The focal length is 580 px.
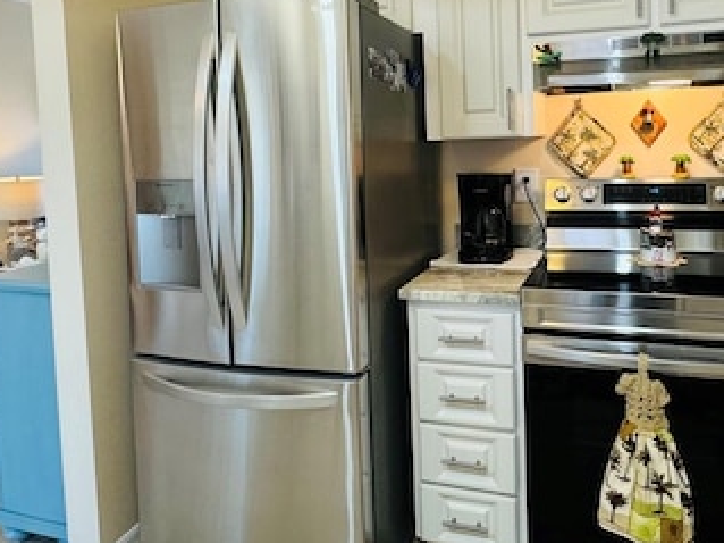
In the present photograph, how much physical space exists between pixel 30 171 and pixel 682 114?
191 inches

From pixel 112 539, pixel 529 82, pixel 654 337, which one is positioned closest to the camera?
pixel 654 337

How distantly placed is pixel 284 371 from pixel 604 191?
1.28 metres

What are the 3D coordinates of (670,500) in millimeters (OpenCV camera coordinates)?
(823, 587, 1563)

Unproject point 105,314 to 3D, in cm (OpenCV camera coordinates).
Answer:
(-83, 11, 211)

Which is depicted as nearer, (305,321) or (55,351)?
(305,321)

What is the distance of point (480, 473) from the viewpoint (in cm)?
192

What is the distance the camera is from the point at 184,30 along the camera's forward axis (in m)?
1.72

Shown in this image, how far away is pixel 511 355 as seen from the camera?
1.79 metres

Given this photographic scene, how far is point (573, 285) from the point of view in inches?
66.9

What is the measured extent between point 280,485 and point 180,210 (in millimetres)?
875

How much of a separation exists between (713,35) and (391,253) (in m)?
1.27

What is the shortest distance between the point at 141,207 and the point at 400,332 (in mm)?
927

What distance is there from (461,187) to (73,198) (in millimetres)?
1281

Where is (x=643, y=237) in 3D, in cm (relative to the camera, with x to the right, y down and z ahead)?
(101, -13, 196)

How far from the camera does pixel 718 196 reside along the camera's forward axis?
1.92 m

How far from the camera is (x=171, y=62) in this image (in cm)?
178

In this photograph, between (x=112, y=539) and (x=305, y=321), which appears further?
(x=112, y=539)

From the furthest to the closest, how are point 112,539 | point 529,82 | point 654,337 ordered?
point 112,539, point 529,82, point 654,337

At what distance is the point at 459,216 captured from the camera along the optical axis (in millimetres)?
2274

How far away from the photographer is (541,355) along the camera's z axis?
5.57ft

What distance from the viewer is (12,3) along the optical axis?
182 inches

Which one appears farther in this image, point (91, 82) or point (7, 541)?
point (7, 541)
